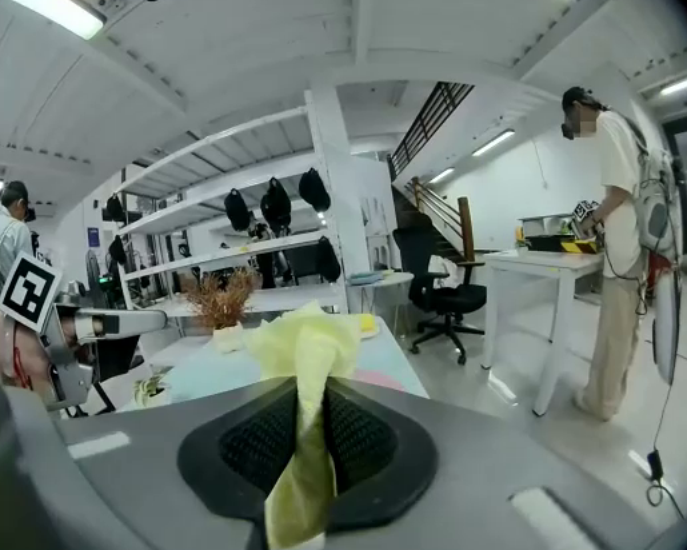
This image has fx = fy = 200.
In this picture, how far from the camera is pixel <300, 361>? Measure in feet.

0.3 feet.

Am I right that pixel <371, 195> is closer to the camera than pixel <212, 175>, or not? Yes or no?

No.

Please compute the straight-line distance between pixel <202, 174> and pixel <212, 175>. Measure in feet.

0.4 feet.

Of pixel <202, 174> and pixel <152, 341>, which one is farther from the camera?

Pixel <152, 341>.

